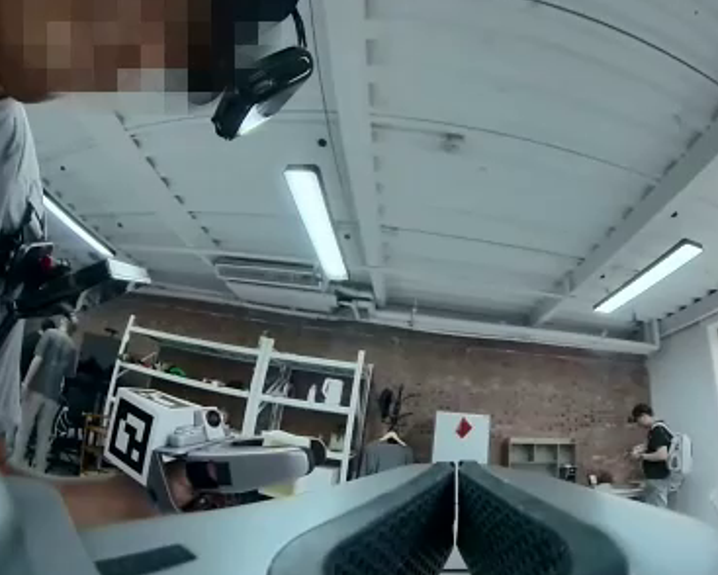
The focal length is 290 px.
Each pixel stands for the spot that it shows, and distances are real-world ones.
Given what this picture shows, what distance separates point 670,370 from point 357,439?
4150 millimetres

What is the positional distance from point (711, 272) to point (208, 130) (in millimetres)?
4555

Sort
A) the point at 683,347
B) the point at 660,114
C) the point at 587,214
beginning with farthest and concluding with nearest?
the point at 683,347 → the point at 587,214 → the point at 660,114

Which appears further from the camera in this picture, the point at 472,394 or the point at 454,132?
the point at 472,394

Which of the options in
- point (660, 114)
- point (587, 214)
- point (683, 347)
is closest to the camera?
point (660, 114)

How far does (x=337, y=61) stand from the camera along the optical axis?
124.5cm

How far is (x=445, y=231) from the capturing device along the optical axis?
240.8cm

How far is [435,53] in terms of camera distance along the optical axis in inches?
48.63

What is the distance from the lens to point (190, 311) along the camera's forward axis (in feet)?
14.103

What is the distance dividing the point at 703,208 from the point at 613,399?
2.759 meters

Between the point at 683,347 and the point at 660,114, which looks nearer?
the point at 660,114

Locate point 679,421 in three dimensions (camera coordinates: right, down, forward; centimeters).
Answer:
(380.8, 162.4, 198.9)

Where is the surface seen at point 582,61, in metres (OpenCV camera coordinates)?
(0.939, -1.125, 0.965)

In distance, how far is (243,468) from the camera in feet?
0.684

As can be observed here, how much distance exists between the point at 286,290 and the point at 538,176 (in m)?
2.784

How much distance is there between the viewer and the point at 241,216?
2887 millimetres

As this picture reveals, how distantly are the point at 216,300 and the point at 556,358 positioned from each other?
15.309ft

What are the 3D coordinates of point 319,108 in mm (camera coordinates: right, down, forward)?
(-276, -1053, 1708)

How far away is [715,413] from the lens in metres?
1.516

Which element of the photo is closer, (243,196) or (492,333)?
(243,196)

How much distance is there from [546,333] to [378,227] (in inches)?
88.96

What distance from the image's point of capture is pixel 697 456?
157.5 cm

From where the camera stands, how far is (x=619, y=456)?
236.3cm
